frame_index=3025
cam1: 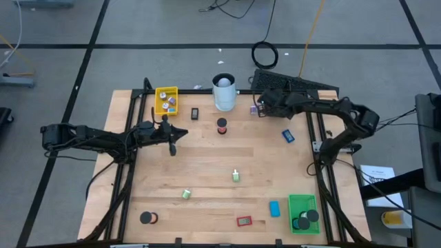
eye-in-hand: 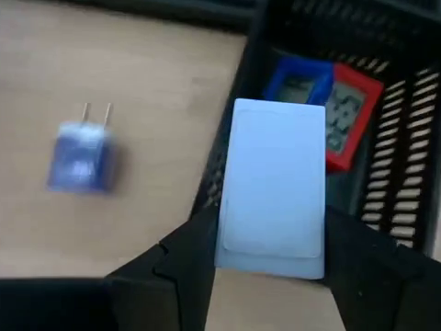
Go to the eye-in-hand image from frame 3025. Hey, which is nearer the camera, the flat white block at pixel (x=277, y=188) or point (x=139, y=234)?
The flat white block at pixel (x=277, y=188)
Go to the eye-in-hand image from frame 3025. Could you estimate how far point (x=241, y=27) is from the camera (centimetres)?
20.3 centimeters
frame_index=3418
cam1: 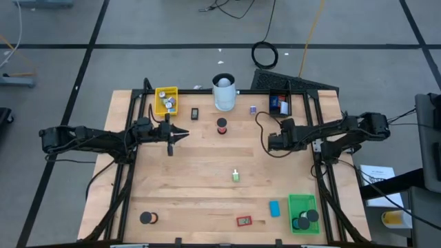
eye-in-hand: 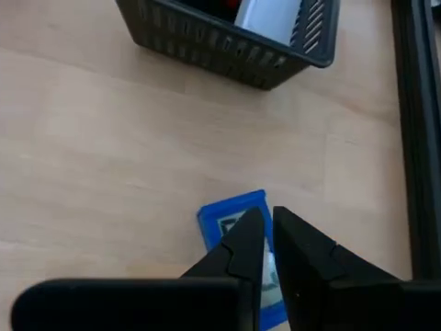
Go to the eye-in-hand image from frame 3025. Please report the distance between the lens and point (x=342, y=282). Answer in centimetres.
8.2 centimeters
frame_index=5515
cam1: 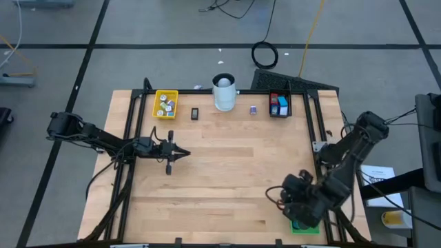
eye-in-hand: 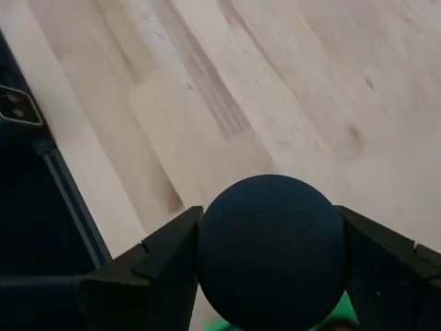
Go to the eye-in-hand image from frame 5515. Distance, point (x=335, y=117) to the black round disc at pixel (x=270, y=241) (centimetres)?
21.6 centimeters
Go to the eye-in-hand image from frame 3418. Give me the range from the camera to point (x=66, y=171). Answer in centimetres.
15.4 centimeters
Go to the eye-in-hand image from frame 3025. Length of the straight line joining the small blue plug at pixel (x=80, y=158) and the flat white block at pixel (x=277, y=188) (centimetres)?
11.1 centimeters
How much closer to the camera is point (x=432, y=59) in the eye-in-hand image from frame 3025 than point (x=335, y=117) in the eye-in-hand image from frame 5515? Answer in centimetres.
10.1 centimeters
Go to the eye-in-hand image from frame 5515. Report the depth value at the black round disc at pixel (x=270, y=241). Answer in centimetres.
8.1 centimeters
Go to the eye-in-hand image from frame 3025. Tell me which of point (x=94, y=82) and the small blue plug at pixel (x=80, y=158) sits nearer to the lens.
The small blue plug at pixel (x=80, y=158)
